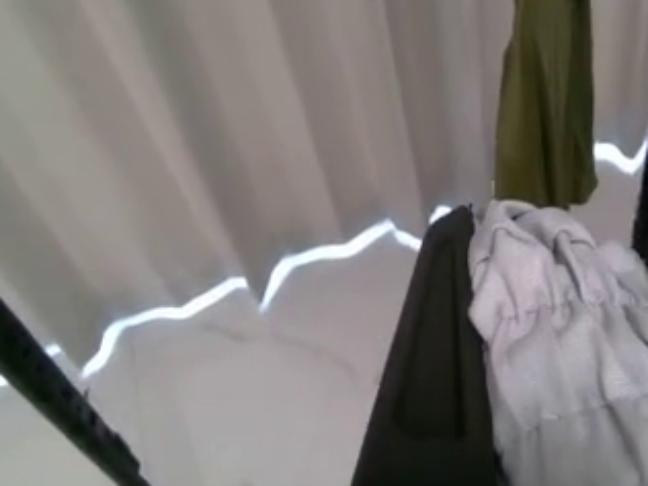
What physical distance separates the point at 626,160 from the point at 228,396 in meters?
1.165

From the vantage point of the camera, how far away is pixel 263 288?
1.632m

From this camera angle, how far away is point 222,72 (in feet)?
4.373

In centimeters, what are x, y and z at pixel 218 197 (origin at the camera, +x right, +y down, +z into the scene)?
(-21.7, -9.5, 147.1)

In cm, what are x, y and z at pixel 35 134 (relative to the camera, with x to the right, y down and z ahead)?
(-52.3, -20.0, 132.0)

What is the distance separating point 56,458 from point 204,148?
2.281 feet

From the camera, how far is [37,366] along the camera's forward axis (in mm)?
660

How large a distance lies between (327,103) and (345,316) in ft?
1.560

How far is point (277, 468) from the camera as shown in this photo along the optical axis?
129.7 cm

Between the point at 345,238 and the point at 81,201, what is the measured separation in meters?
0.598

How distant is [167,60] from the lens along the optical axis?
128.0cm

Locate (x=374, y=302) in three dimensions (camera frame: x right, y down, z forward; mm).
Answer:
(121, 138, 1542)

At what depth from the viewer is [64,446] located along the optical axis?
144.8cm

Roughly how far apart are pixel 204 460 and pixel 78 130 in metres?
0.676

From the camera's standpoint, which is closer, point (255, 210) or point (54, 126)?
point (54, 126)

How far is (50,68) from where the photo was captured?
4.082ft

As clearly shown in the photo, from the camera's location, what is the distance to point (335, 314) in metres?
1.543

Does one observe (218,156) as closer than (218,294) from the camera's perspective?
Yes

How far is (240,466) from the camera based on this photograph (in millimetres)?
1322

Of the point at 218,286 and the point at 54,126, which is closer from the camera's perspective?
the point at 54,126

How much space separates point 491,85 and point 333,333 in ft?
2.147
